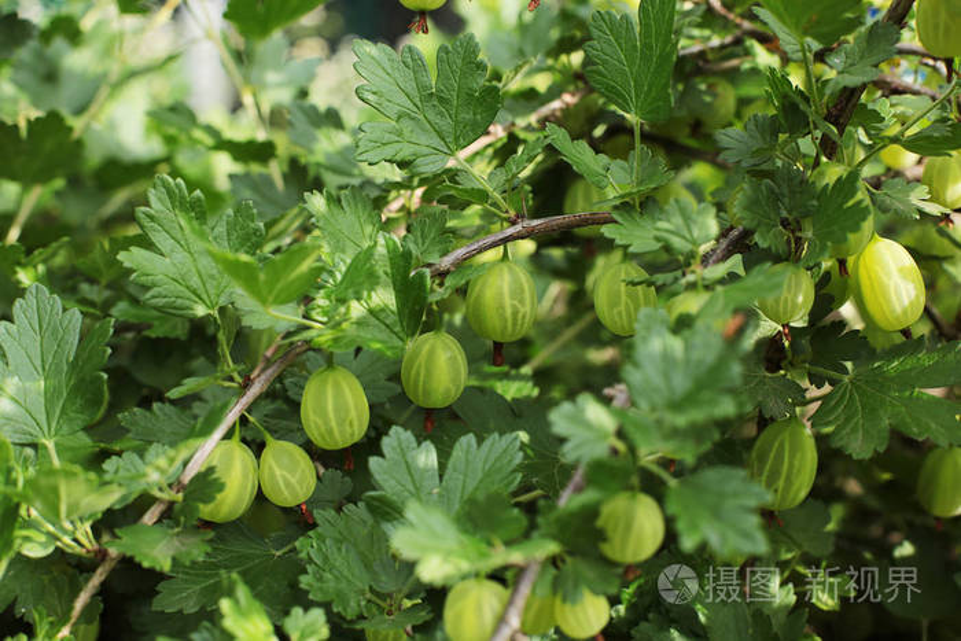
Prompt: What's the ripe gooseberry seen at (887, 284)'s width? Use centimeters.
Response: ~1.7 centimeters.

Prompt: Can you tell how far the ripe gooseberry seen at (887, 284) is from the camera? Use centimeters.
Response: ~25.4 centimeters.

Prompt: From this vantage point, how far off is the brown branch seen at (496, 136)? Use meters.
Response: ~0.317 meters.

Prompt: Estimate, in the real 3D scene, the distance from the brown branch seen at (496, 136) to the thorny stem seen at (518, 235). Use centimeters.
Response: ~7.2 centimeters.

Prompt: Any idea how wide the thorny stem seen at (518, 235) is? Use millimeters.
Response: ~4 millimeters.

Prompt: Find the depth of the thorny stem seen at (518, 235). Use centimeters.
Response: ~25.5 centimeters.

